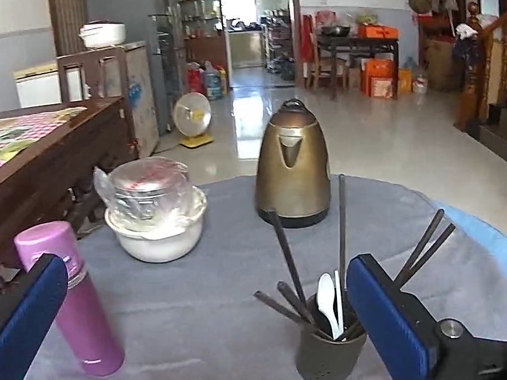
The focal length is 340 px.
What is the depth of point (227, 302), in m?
0.483
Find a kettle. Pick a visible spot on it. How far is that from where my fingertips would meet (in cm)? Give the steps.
Where the fingertips would meet: at (203, 249), depth ≈ 13.1 cm
Kettle: at (292, 183), depth ≈ 61.2 cm
Ahead = object depth - fingertip depth = 61.2 - 13.1 = 48.1 cm
Right of the fingertips ≈ 16.4 cm
Down from the fingertips ≈ 0.8 cm
Straight-line distance = √(ahead² + right² + down²) = √(48.1² + 16.4² + 0.8²) = 50.8 cm
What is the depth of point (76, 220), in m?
0.728
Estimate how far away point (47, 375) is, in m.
0.358
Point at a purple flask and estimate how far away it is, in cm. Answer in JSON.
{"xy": [80, 318], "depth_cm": 32.8}
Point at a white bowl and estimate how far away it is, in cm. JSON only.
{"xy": [95, 36], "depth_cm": 219.1}
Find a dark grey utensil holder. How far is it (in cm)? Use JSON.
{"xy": [323, 361], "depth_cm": 30.6}
